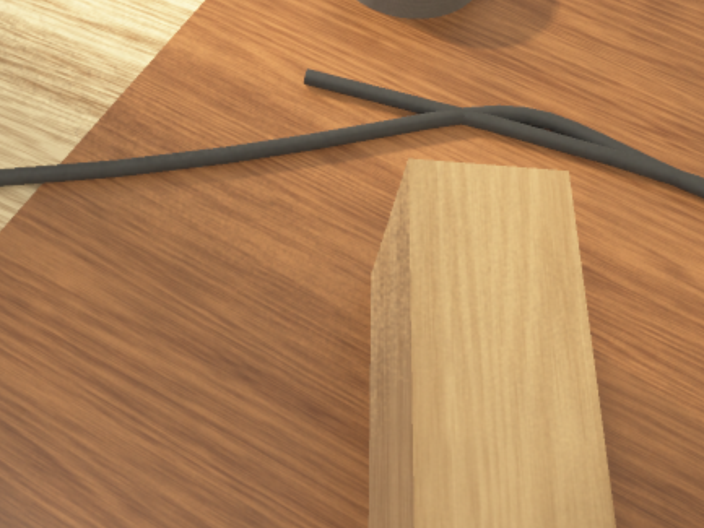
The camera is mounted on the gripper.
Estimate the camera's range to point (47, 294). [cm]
24.4 cm
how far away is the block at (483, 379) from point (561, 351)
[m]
0.021 m
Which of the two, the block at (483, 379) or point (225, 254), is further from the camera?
Point (225, 254)
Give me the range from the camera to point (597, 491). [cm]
16.8 cm
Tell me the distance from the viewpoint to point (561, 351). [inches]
7.2 in
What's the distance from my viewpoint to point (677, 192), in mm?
298 mm
